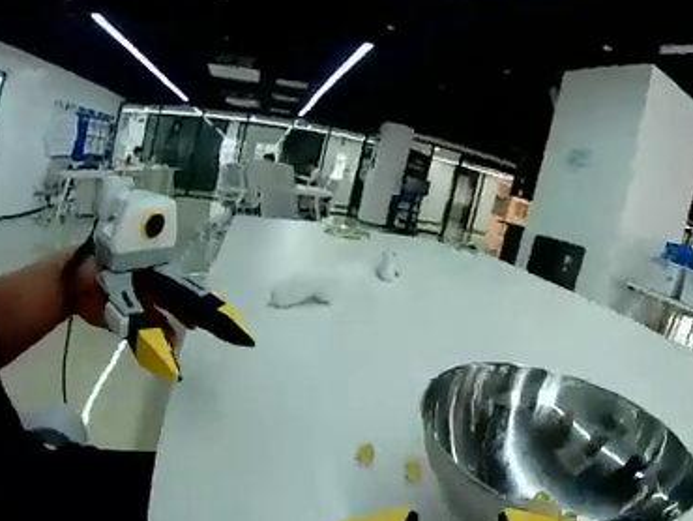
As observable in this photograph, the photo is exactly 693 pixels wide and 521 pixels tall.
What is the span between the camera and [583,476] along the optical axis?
0.217 m

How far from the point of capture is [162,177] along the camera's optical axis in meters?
6.650

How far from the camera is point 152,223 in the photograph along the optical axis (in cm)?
33.8

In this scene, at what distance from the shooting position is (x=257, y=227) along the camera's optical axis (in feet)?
4.886

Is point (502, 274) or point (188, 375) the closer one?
point (188, 375)

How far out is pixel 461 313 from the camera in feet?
2.545

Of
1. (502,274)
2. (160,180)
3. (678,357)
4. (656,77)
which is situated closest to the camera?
(678,357)

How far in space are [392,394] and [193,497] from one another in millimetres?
252

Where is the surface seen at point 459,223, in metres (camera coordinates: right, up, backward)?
(1.757, 0.597, -6.035)

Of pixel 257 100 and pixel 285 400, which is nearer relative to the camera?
pixel 285 400

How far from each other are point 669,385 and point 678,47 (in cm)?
309.2

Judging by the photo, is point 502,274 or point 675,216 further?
point 675,216

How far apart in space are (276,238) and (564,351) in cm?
94.6

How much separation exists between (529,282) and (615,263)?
1758mm

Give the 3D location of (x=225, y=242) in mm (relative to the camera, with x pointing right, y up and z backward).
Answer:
(-355, 59, -1119)

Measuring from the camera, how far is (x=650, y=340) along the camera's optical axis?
31.58 inches

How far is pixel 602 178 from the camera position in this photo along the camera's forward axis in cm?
259.9

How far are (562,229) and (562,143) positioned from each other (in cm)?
82.9

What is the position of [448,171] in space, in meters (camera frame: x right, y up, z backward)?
(1.606, 1.490, -6.242)

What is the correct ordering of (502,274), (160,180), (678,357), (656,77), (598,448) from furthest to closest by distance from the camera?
(160,180) > (656,77) > (502,274) > (678,357) > (598,448)

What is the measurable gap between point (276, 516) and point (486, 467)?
15.8cm

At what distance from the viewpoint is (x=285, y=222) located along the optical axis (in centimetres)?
173.1

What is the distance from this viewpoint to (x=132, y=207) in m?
0.320
